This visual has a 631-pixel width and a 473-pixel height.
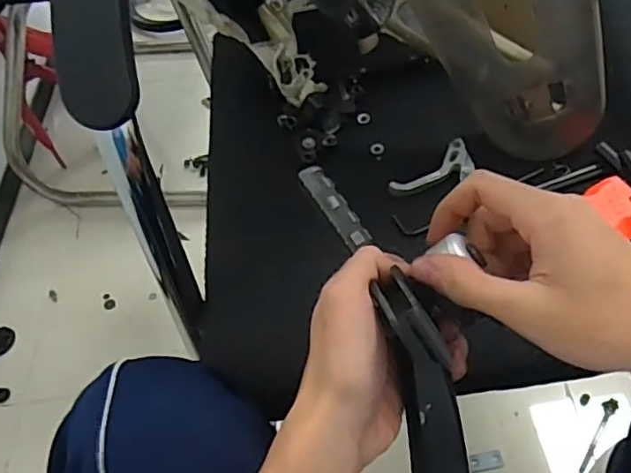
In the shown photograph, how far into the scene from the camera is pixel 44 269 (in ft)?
3.515

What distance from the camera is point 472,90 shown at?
0.486 m

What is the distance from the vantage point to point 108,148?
1.250 feet

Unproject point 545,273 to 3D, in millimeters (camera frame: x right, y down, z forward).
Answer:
(108, 17, 272)

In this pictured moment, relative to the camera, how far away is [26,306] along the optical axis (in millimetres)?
1022

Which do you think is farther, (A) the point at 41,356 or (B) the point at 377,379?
(A) the point at 41,356

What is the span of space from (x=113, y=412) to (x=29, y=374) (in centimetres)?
73.0

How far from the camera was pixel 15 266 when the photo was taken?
1.086m

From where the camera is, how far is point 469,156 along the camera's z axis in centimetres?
50.9

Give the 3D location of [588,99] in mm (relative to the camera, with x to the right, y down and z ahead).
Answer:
(217, -109, 462)

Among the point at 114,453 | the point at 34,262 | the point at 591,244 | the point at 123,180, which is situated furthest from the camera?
the point at 34,262

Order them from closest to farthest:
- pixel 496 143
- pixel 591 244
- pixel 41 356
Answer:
pixel 591 244
pixel 496 143
pixel 41 356

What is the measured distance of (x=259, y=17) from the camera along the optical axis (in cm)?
59.9

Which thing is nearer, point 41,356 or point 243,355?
point 243,355

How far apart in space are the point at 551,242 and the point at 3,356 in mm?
952

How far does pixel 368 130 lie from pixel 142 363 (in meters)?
0.309

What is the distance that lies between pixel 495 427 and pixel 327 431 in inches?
23.93

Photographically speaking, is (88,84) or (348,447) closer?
(348,447)

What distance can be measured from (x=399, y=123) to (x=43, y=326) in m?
0.742

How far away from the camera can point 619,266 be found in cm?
26.3

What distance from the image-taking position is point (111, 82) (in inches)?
13.83

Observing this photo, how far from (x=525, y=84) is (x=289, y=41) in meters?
0.259

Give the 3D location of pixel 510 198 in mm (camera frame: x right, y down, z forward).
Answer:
(96, -19, 286)
